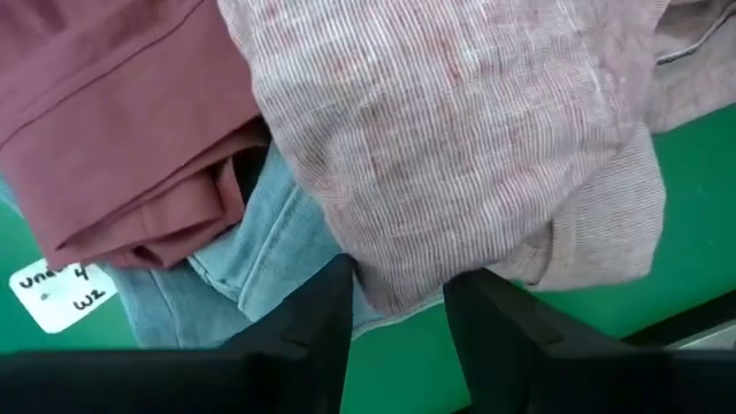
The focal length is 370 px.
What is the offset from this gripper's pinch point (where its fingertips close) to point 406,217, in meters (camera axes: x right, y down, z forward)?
(-0.001, -0.016, -0.018)

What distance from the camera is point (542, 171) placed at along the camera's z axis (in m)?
0.090

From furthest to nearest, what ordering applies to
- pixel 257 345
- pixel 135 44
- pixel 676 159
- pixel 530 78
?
pixel 676 159, pixel 135 44, pixel 530 78, pixel 257 345

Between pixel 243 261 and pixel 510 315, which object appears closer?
pixel 510 315

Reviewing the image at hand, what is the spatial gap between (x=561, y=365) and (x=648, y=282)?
186mm

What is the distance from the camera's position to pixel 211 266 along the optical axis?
0.165 m

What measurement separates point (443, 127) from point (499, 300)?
3.9 cm

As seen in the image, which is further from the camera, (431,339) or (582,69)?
(431,339)

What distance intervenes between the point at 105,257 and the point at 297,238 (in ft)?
0.261

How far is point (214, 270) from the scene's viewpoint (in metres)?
0.165

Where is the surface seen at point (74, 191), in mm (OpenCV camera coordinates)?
(-108, -6, 137)

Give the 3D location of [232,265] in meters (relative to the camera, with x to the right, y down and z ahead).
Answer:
(-0.057, 0.025, 0.160)

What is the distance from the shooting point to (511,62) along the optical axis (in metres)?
0.085

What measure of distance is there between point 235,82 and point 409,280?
0.093 m

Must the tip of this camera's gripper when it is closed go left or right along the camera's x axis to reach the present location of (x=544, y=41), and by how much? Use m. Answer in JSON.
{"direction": "right", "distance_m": 0.031}

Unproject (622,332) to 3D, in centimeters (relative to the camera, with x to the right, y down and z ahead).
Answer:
(13.9, 6.9, 20.1)

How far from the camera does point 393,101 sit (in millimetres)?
83

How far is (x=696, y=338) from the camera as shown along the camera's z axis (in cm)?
18.1

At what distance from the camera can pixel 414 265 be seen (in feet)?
0.309

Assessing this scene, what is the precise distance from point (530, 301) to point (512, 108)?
0.043m

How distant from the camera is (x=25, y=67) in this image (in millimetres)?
134

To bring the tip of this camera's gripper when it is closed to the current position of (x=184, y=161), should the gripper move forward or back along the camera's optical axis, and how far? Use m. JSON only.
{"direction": "forward", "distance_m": 0.027}

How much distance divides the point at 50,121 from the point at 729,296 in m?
0.315

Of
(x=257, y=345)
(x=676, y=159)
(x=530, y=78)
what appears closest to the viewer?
(x=257, y=345)

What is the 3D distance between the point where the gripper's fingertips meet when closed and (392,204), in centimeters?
2.7

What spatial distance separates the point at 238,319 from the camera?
17.9 cm
